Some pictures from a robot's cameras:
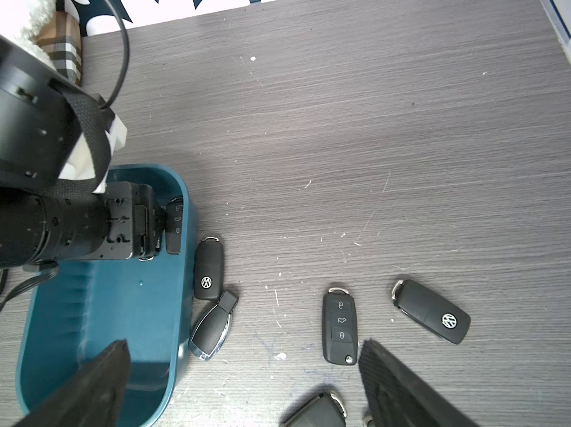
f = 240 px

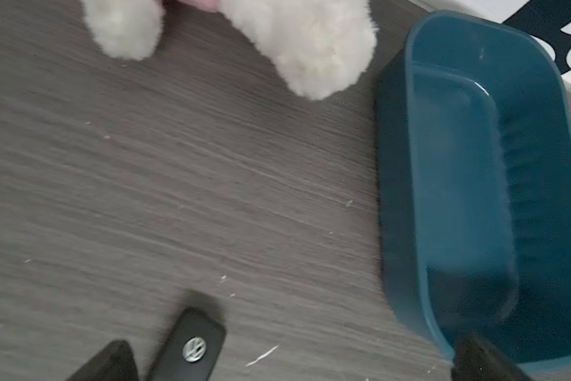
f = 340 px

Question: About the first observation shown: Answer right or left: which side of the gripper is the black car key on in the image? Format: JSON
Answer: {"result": "left"}

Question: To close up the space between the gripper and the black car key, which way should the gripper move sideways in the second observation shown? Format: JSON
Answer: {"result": "left"}

